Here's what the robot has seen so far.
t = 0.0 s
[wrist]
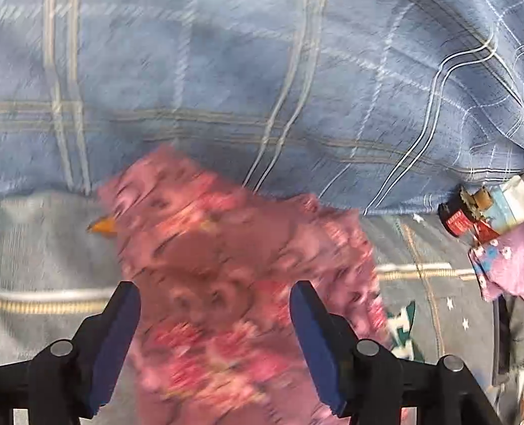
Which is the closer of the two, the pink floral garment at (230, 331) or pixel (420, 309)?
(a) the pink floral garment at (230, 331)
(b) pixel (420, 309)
a

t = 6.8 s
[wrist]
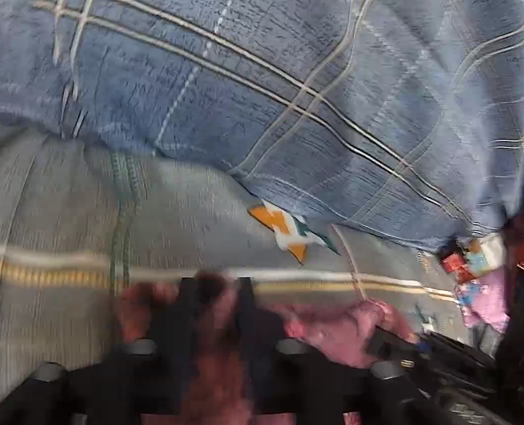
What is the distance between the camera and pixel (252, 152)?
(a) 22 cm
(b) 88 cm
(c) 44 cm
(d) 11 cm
a

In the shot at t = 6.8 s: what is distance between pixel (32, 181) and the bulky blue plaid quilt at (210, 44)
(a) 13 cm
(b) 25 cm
a

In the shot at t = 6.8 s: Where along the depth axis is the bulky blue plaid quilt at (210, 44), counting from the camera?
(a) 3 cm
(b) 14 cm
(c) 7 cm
b

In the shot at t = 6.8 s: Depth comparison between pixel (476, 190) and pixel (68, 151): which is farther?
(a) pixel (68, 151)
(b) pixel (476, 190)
b

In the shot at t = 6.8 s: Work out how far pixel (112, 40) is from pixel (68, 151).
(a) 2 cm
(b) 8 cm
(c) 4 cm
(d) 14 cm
b

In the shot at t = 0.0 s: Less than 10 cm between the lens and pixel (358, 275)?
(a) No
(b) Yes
a

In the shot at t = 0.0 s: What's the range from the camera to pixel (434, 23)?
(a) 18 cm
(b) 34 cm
a

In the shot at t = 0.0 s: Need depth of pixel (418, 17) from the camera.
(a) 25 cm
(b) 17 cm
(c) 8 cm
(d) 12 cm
b

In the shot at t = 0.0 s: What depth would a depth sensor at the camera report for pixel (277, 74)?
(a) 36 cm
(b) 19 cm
b

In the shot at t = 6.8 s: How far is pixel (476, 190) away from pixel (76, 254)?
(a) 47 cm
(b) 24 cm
a

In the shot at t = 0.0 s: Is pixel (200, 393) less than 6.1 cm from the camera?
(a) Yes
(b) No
b

